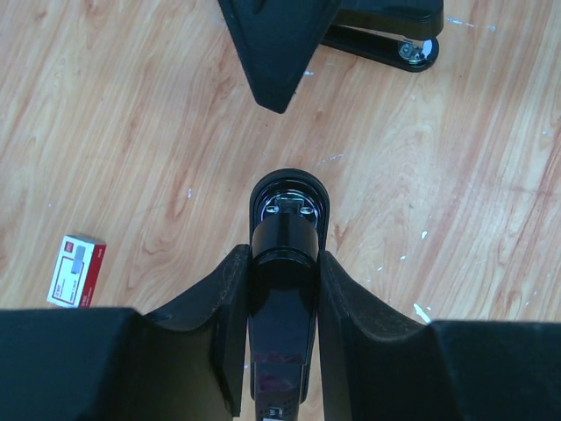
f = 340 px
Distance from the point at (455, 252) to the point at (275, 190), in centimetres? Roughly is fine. 19
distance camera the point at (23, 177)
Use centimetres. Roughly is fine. 38
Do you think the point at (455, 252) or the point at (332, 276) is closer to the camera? point at (332, 276)
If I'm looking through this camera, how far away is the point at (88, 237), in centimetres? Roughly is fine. 35
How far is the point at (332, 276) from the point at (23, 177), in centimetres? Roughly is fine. 41
